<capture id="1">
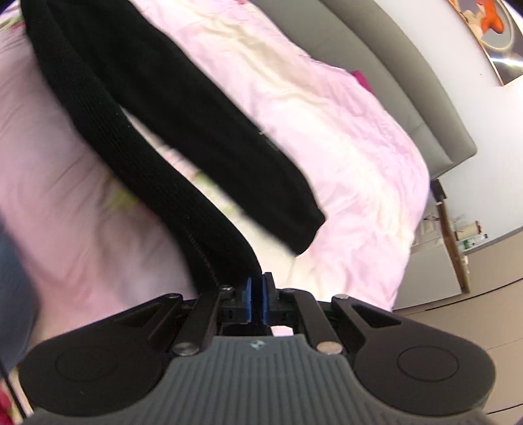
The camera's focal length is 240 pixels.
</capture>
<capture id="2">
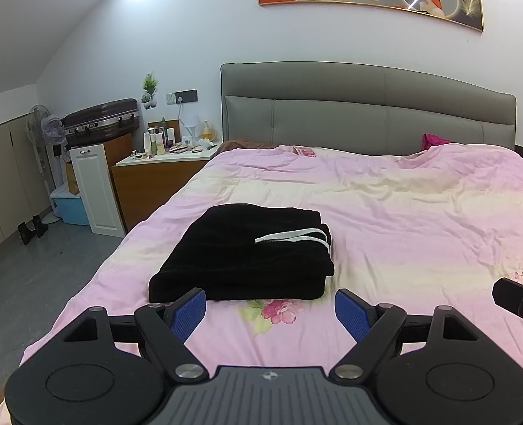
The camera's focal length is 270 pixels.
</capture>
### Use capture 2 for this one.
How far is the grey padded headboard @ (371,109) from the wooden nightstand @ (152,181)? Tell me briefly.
Estimated: 130.8 cm.

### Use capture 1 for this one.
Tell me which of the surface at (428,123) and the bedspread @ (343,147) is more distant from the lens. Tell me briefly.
The farther one is the surface at (428,123).

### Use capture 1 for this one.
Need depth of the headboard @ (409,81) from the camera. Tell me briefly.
91.3 cm or so.

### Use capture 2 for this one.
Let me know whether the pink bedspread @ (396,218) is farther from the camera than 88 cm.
No.

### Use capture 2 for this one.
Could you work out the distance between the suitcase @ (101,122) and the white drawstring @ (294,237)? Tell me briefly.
approx 160.7 cm

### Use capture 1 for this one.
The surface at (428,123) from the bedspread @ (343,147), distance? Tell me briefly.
About 76.0 cm, straight-line.

